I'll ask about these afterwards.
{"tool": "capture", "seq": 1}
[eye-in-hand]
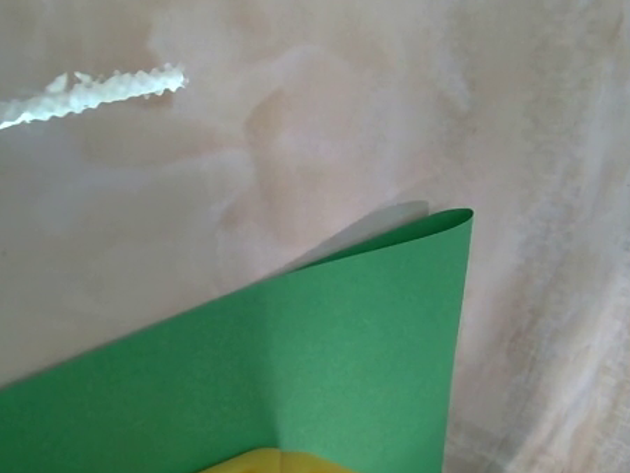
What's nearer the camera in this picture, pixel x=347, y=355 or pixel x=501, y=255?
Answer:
Pretty sure it's pixel x=347, y=355.
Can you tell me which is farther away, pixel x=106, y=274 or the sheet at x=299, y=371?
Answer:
The sheet at x=299, y=371 is farther.
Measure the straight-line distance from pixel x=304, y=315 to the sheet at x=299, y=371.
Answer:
My estimate is 1.0 centimeters.
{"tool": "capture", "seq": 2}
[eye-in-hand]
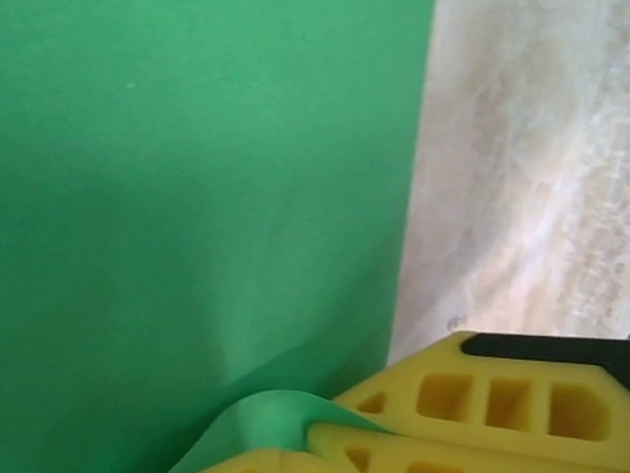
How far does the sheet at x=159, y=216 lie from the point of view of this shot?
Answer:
7.8 centimeters or so.
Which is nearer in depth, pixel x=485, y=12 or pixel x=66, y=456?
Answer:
Going with pixel x=66, y=456.
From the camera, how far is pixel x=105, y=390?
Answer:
Somewhere near 7.6 centimeters.
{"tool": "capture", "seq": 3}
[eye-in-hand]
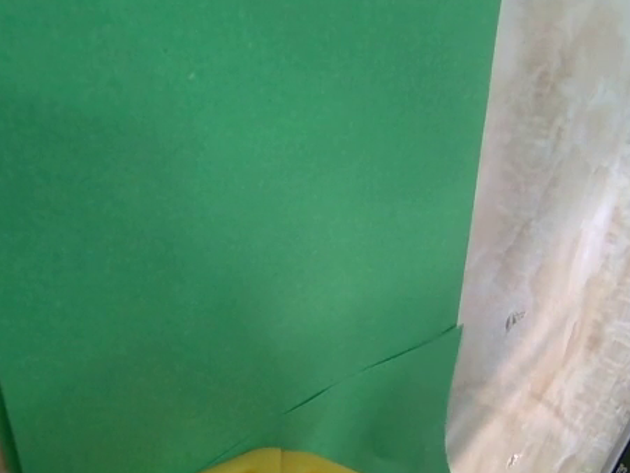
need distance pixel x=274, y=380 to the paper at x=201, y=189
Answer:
Roughly 3.6 centimeters in a straight line.
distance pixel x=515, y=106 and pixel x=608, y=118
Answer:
About 7.8 centimeters, straight-line.
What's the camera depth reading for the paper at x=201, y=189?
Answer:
It's 6.9 centimeters away.
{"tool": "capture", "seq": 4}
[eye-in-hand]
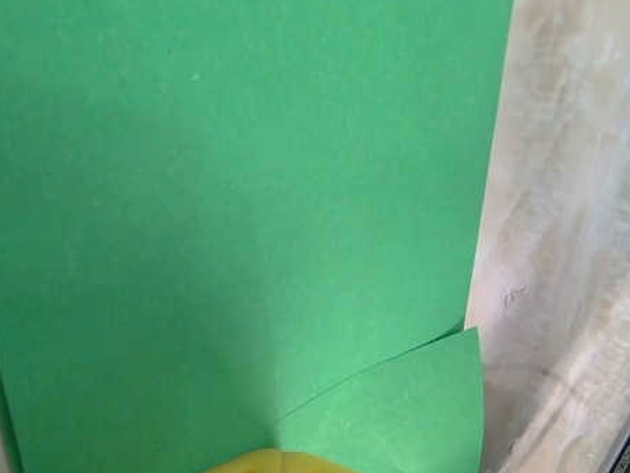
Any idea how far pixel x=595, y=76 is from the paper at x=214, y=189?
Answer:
Looks like 14.0 centimeters.
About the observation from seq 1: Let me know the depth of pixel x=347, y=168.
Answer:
9.0 centimeters, roughly.
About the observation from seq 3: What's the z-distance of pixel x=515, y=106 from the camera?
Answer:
Its depth is about 13.5 centimeters.
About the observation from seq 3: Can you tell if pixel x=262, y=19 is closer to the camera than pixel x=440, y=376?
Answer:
Yes.
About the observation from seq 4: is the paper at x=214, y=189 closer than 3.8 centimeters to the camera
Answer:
No.
